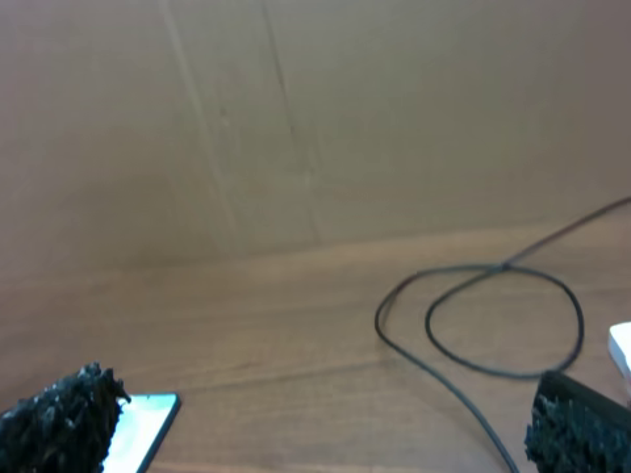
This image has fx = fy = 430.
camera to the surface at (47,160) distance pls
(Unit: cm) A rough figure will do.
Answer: 73 centimetres
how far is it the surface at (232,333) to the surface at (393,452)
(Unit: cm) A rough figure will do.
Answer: 26 centimetres
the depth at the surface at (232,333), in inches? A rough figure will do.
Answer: 21 inches
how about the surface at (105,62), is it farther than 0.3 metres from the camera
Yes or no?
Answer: yes
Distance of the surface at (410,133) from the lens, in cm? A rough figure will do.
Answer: 59 centimetres
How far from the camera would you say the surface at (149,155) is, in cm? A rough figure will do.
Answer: 68 centimetres
